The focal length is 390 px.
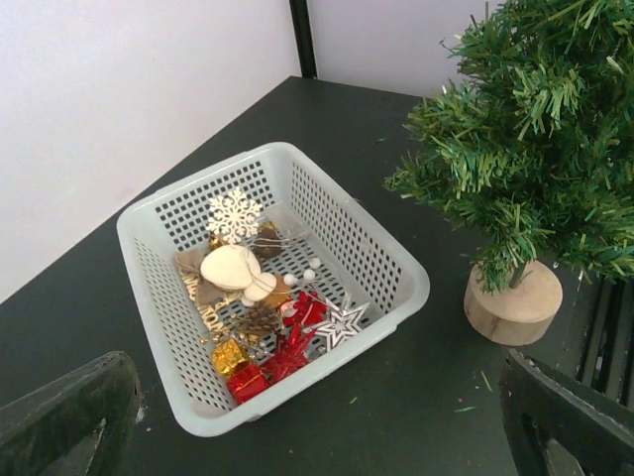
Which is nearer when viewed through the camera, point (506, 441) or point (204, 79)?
point (506, 441)

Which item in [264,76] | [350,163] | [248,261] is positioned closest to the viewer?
[248,261]

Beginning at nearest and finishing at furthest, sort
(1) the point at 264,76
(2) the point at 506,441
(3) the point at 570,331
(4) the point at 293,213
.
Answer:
(2) the point at 506,441 < (3) the point at 570,331 < (4) the point at 293,213 < (1) the point at 264,76

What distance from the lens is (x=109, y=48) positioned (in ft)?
1.93

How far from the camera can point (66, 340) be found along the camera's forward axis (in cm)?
52.1

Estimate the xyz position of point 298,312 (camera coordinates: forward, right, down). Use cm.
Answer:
(47.2, -2.4, 8.7)

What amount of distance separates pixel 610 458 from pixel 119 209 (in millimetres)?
759

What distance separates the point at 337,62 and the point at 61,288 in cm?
75.3

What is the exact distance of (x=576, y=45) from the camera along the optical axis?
24.9cm

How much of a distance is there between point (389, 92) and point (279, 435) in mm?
708

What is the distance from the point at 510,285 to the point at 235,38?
0.70 metres

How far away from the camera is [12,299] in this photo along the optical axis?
0.59 meters

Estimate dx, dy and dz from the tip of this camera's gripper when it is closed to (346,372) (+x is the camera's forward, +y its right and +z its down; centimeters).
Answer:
(34.1, 3.1, 11.4)

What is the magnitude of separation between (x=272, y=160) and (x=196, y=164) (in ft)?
0.82

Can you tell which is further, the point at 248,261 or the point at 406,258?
the point at 248,261

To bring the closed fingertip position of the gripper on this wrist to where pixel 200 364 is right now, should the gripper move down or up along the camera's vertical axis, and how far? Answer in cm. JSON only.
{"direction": "down", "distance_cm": 9.7}

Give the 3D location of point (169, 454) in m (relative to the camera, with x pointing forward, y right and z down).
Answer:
(0.403, -0.155, 0.223)

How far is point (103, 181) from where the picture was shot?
0.65 metres

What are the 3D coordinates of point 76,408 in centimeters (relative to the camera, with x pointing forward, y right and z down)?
(7.5, -4.7, 3.3)

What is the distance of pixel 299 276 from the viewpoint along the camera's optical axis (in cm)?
53.3

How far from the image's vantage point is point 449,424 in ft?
1.26

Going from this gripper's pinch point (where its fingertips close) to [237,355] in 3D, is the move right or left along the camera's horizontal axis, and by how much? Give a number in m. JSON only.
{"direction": "left", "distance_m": 0.089}

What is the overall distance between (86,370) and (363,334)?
0.984 ft

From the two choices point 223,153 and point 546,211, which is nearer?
point 546,211

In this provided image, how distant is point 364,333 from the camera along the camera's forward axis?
1.183 feet

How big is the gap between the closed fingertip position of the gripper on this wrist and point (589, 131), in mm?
268

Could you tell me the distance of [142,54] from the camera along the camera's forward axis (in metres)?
0.63
